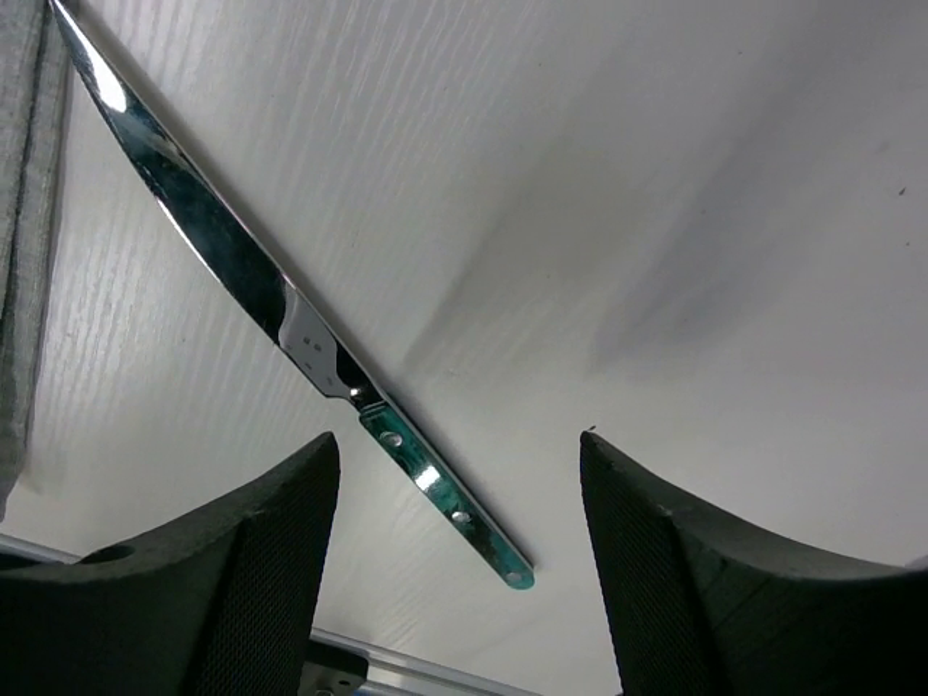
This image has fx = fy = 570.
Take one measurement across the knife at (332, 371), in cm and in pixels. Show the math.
Actual size ≈ 23.5 cm
Edge pixels: (71, 57), (512, 588)
Size in the image = sqrt((512 - 71)^2 + (588 - 57)^2) = 690 px
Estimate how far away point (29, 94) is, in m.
0.12
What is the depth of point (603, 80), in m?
0.12
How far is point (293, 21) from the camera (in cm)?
11.3
